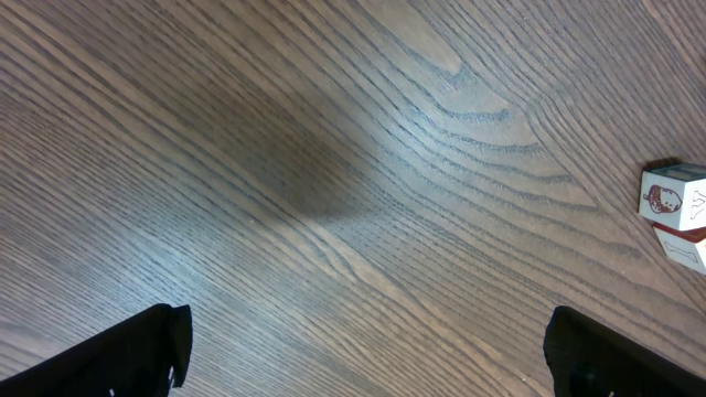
<question>Tell me the sideways distance I'd have to cover to line up with the pale hammer-printed wooden cube at pixel x=673, y=192.</question>
<answer>Right by 189mm</answer>
<question>What is the forward (approach-axis) distance from the jaw tips to the pale hammer-printed wooden cube at pixel x=673, y=192?</question>
<answer>Around 120mm</answer>
